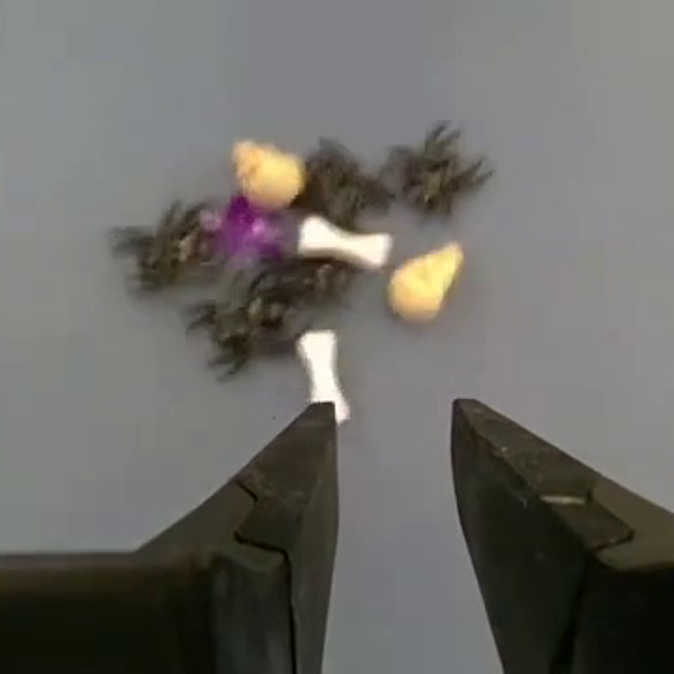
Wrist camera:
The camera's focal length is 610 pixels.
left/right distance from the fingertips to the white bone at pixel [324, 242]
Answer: 14 mm to the left.
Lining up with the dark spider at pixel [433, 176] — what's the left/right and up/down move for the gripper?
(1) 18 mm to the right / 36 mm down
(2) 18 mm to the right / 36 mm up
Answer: (2)
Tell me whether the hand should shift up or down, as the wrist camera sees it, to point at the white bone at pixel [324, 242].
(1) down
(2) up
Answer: (2)
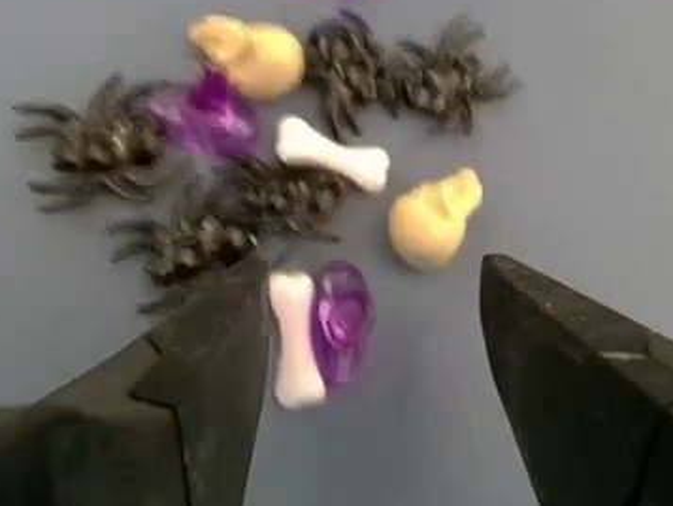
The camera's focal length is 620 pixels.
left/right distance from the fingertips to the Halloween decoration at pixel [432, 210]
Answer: 13 mm to the right.
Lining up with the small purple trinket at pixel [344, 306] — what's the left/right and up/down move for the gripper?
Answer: 5 mm to the left / 9 mm down.
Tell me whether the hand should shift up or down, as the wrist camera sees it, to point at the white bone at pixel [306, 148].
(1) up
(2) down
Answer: (1)
